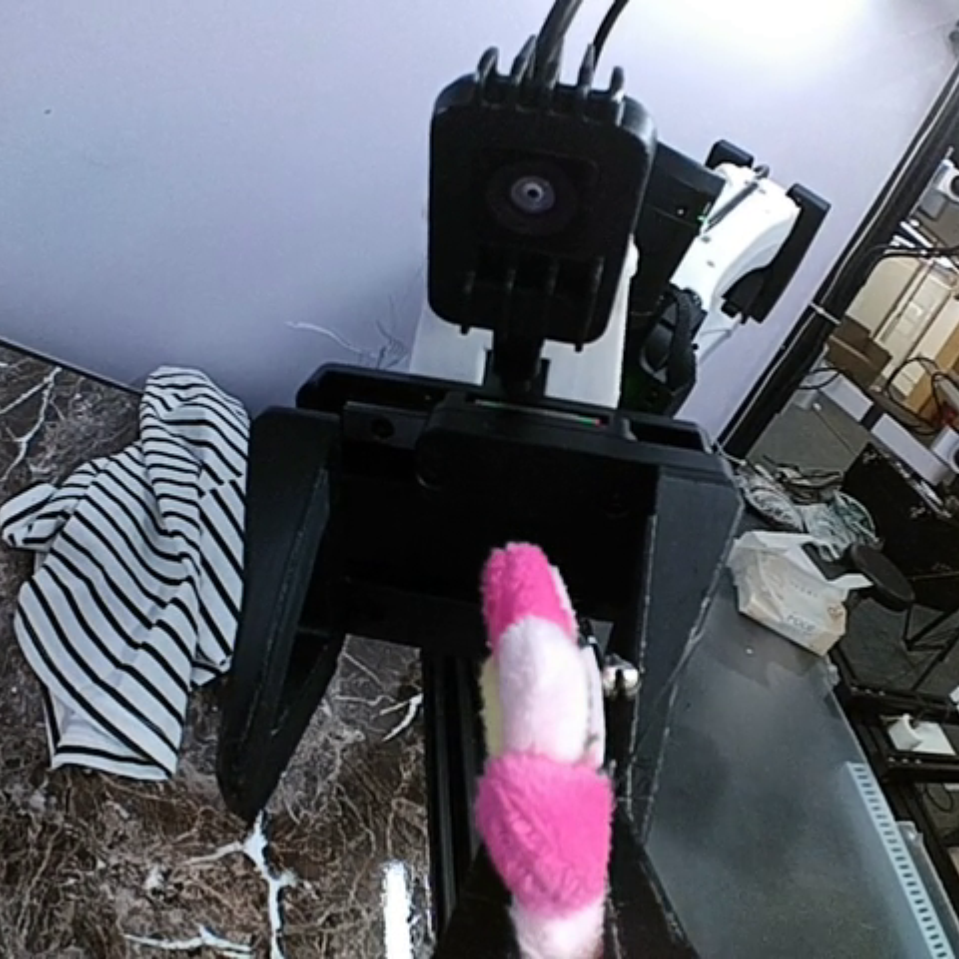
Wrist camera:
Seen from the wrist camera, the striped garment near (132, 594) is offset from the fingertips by 26.9 cm to the left.
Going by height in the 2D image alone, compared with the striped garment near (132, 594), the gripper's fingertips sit lower.
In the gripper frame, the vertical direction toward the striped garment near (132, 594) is down.
